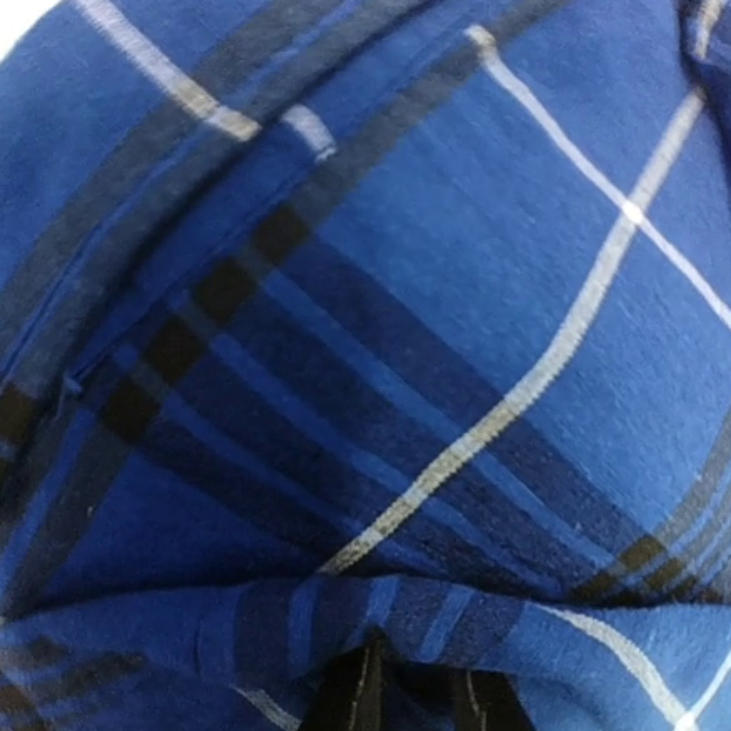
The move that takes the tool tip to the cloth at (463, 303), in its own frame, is one centimetre to the right, six centimetres up and three centimetres forward.
